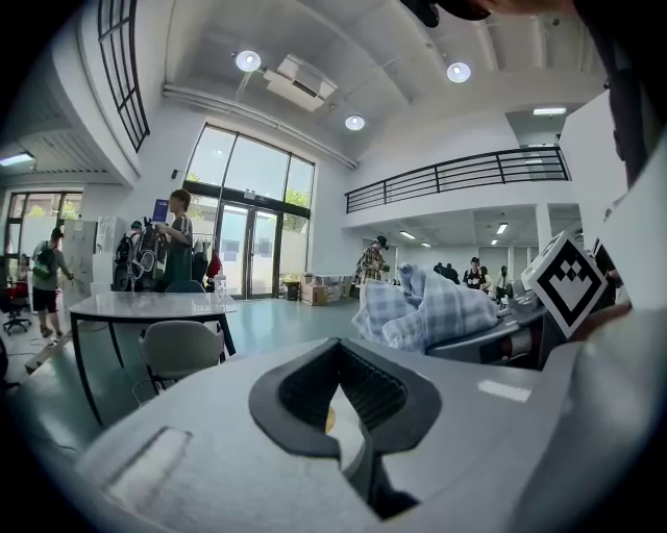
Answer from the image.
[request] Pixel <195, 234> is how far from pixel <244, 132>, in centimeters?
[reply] 283.7 cm or so.
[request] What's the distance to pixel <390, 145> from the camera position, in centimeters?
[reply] That's 387.6 cm.
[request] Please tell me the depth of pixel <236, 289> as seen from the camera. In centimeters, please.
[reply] Around 331.9 cm.
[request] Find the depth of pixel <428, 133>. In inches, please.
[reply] It's roughly 119.4 in from the lens.
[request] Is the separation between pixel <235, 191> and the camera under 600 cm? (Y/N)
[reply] Y
